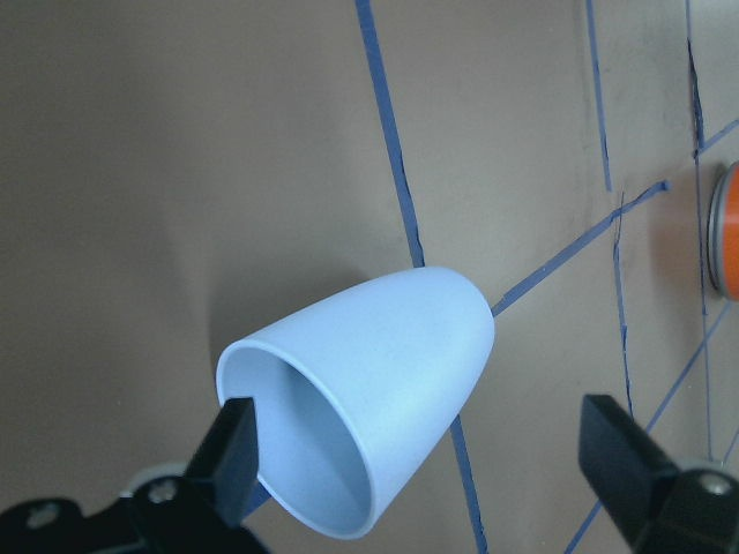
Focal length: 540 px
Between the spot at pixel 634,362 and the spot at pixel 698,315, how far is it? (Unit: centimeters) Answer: 19.7 centimeters.
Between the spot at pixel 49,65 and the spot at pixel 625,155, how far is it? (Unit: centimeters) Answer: 44.1 centimeters.
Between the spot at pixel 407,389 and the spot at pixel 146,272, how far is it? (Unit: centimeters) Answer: 10.0 centimeters.
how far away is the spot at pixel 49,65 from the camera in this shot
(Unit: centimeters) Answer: 16.6 centimeters.
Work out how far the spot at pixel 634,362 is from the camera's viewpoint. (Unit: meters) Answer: 0.517 meters.
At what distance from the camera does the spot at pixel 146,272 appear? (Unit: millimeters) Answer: 190 millimeters.
